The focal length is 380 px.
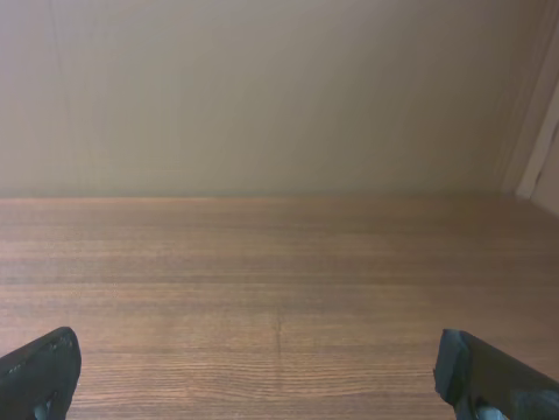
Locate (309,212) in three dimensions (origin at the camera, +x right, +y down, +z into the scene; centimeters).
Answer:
(4.5, 0.4, 58.1)

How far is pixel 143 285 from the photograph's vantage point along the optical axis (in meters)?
0.406

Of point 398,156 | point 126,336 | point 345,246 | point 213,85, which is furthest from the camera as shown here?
point 398,156

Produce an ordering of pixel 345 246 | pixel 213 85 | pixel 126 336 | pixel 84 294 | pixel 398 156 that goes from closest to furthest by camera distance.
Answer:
pixel 126 336 → pixel 84 294 → pixel 345 246 → pixel 213 85 → pixel 398 156

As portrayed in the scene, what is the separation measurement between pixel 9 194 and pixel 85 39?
28.3 centimetres

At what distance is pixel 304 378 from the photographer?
0.309 metres

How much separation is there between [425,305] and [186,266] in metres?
0.267

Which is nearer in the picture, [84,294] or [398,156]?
[84,294]

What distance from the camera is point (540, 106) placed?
62.4 cm

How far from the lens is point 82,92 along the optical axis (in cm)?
53.5

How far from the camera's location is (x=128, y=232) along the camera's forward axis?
0.505 meters

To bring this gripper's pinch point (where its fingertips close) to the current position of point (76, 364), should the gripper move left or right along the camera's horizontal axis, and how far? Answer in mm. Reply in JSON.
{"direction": "left", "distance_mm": 46}

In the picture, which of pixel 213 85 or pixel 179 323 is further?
pixel 213 85

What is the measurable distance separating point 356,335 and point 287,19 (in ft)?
1.388

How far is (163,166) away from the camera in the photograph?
0.599m

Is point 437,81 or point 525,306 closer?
point 525,306

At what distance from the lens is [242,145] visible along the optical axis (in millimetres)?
600

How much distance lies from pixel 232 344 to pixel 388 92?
1.461 feet

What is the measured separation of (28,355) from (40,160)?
60.5 cm

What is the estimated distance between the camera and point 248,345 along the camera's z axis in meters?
0.337

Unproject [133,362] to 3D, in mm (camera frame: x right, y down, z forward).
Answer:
(-124, 128, 313)

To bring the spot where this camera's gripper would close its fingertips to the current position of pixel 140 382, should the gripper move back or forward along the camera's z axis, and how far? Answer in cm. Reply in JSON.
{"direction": "forward", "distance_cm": 20.1}

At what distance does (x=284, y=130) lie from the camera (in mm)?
596

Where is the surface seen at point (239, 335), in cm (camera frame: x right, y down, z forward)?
(-3.7, 11.6, 34.8)

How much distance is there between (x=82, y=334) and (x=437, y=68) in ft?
1.920

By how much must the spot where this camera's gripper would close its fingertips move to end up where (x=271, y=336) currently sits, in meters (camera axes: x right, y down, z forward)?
(-0.003, 0.082, 0.254)

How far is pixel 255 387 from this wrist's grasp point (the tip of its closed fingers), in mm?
230
